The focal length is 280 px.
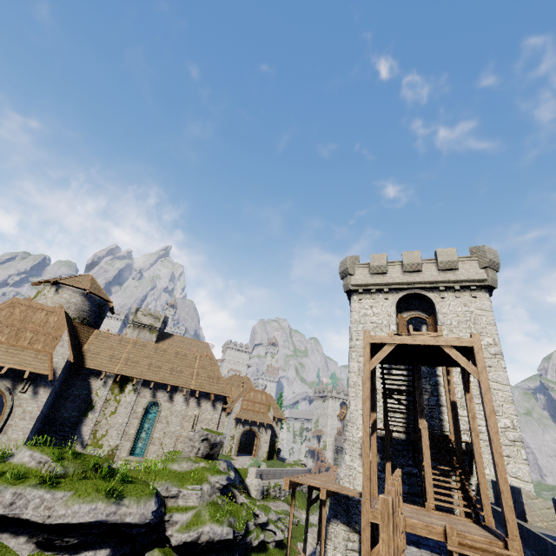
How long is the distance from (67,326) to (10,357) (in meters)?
3.34

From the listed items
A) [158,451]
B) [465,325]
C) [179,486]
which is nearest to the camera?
[179,486]

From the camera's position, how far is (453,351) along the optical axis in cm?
1039

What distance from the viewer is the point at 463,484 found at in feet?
40.3

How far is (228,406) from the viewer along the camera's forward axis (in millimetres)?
43438

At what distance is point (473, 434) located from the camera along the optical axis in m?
11.2

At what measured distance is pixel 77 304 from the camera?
23.3 m

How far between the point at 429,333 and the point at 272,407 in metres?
36.0

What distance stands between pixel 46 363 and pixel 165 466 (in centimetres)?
1010

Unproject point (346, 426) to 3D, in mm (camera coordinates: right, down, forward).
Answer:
(4734, 10342, 19297)

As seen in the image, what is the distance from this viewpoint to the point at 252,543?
18.6 m

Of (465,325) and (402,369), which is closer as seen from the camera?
(402,369)

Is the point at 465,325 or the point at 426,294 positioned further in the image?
the point at 426,294

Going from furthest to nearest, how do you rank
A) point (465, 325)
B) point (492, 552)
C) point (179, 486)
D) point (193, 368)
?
point (193, 368) → point (465, 325) → point (179, 486) → point (492, 552)

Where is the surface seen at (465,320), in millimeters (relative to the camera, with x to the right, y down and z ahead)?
(13385, 3012, 19875)

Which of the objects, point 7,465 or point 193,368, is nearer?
point 7,465

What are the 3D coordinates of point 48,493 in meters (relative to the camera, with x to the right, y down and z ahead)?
(-9.69, 9.11, 11.73)

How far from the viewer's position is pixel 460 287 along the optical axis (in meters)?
21.1

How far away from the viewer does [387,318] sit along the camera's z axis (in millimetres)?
21922

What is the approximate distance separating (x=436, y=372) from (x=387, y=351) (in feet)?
34.7

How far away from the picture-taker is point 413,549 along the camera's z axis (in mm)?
8234

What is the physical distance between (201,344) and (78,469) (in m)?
56.5

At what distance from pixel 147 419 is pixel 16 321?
1143 centimetres
